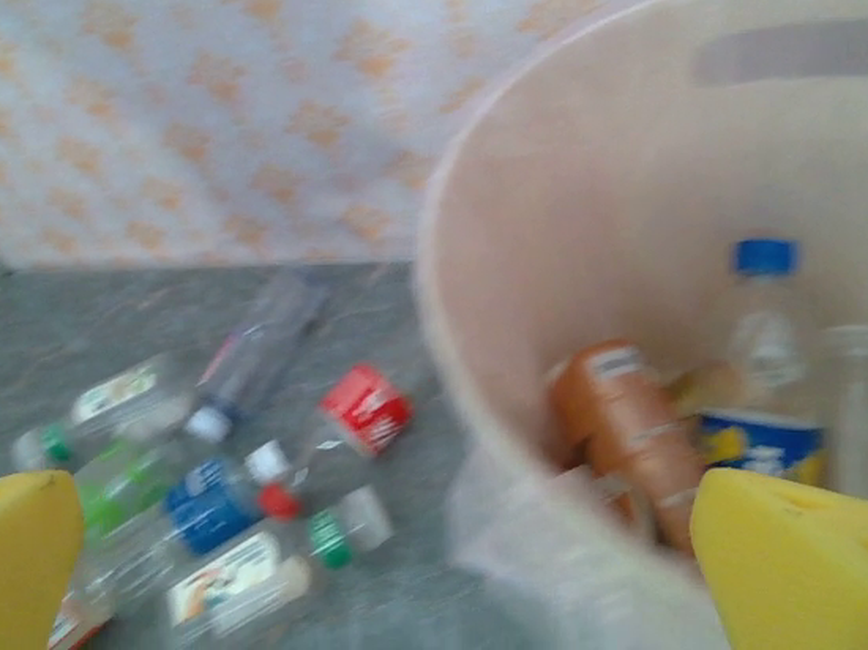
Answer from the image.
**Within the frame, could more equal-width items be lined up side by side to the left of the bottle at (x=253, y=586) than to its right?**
no

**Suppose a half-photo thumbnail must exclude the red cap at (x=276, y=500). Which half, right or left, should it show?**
right

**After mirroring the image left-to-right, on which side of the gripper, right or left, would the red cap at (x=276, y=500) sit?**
right

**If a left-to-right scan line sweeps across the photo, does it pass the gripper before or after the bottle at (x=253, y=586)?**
after

